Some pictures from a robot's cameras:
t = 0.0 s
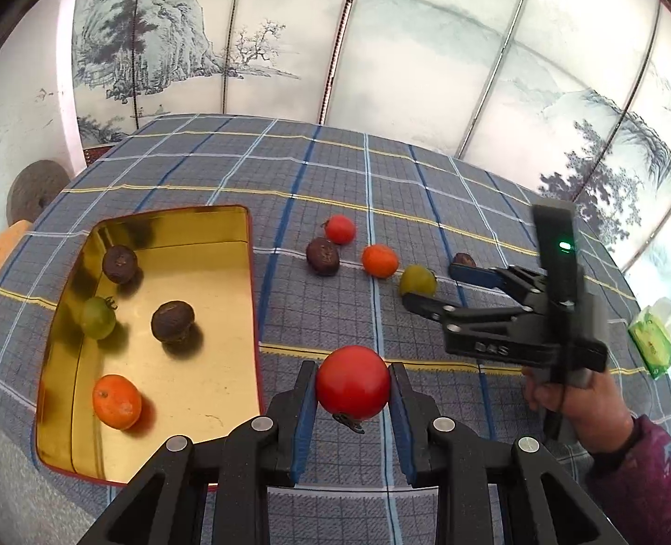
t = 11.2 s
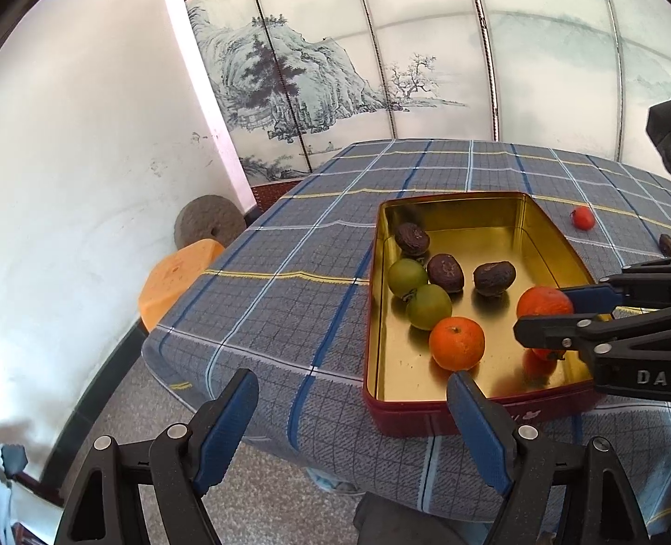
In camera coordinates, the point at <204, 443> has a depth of 64 mm.
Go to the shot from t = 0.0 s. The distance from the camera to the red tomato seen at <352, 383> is 98 mm.
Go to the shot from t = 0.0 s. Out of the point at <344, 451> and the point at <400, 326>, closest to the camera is the point at <344, 451>.
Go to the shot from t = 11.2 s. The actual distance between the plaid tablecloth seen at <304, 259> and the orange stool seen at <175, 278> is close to 613 mm.
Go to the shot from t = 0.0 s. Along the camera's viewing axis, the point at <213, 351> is 210 mm out.
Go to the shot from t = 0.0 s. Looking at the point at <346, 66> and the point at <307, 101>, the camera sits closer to the point at <346, 66>.
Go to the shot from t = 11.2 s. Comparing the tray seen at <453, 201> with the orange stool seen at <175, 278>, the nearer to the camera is the tray.
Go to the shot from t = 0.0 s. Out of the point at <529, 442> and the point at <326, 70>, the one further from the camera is the point at <326, 70>.
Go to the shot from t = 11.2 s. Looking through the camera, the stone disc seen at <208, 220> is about 1509 mm away.
